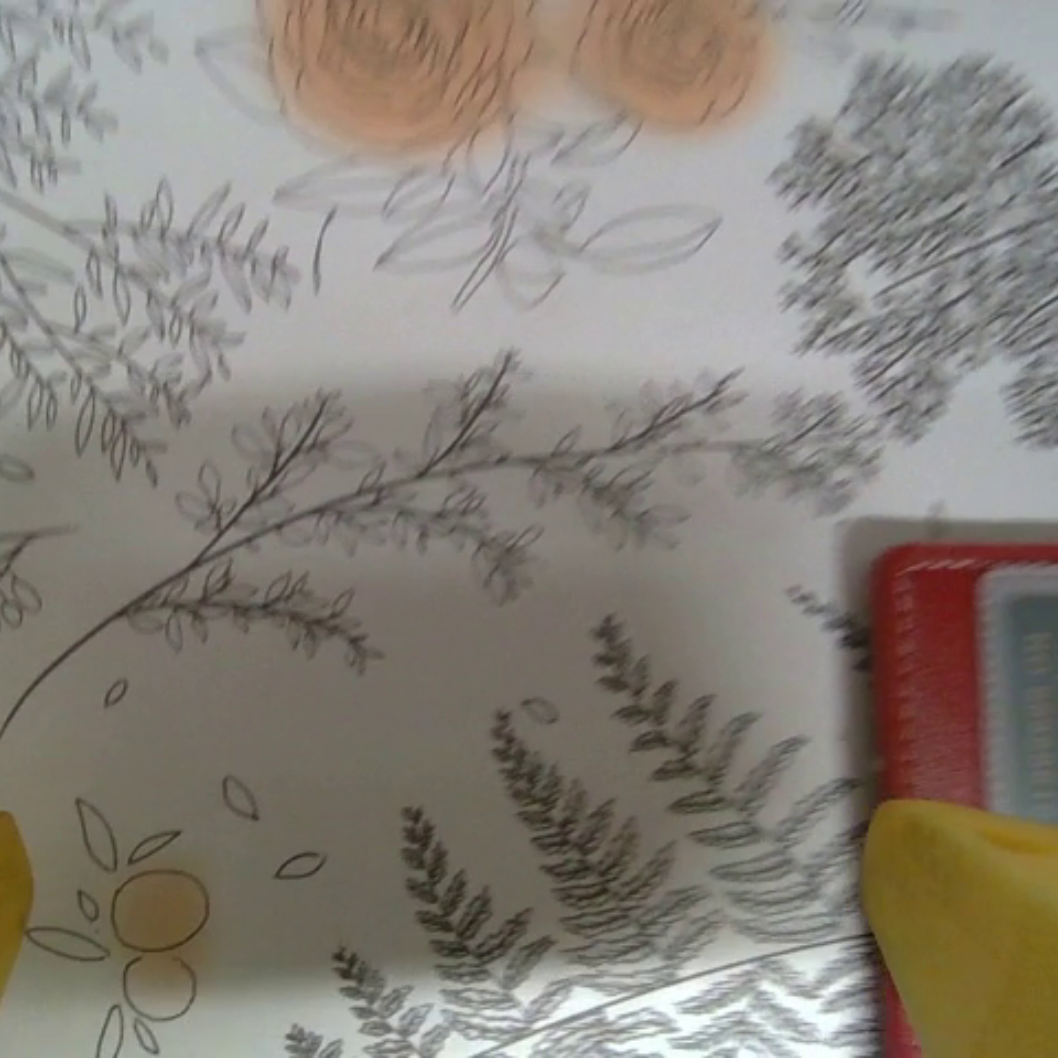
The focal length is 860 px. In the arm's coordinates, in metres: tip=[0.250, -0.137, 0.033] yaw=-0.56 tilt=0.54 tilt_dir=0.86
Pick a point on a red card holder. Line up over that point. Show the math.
Red card holder: pixel (924, 583)
Spot straight below the gripper: (433, 794)
Gap right in the picture ≈ 0.068 m
Gap up in the picture ≈ 0.029 m
Picture right, in the arm's axes = (cos(yaw), sin(yaw)) = (cos(-0.56), sin(-0.56)) = (0.847, -0.531)
Picture up, in the arm's axes = (-sin(yaw), cos(yaw)) = (0.531, 0.847)
Move = gap right × picture right + gap up × picture up = 0.068 × (0.847, -0.531) + 0.029 × (0.531, 0.847) = (0.073, -0.012) m
Goal = tip + move = (0.250, -0.137) + (0.073, -0.012) = (0.323, -0.149) m
Length of the move = √(0.073² + (-0.012)²) = 0.074 m
Already lined up (within 0.02 m)? 0.074 ≥ 0.02, so no
